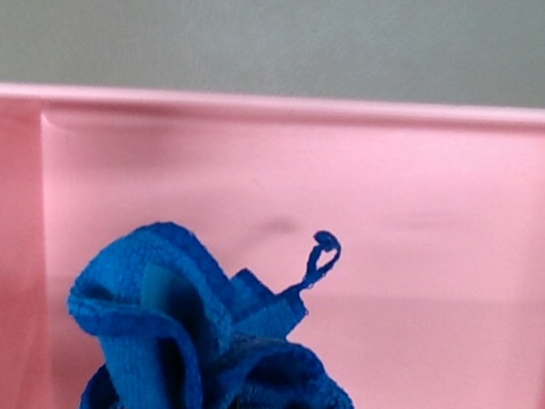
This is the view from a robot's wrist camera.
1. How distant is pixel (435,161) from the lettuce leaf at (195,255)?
There isn't a lettuce leaf in this view.
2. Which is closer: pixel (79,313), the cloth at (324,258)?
Pixel (79,313) and the cloth at (324,258) differ in depth, and the closer of them is pixel (79,313).
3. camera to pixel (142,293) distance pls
Relative to the camera, pixel (142,293) sits at a depth of 133 millimetres.
